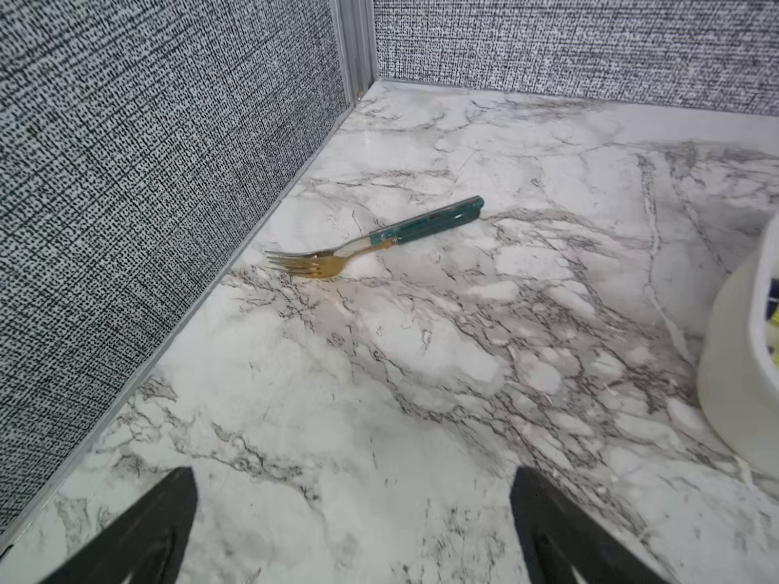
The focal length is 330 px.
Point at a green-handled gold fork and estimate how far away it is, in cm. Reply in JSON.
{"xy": [375, 242], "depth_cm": 29.9}
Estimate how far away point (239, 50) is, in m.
0.354
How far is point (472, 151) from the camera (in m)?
0.354
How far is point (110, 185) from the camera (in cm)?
29.1
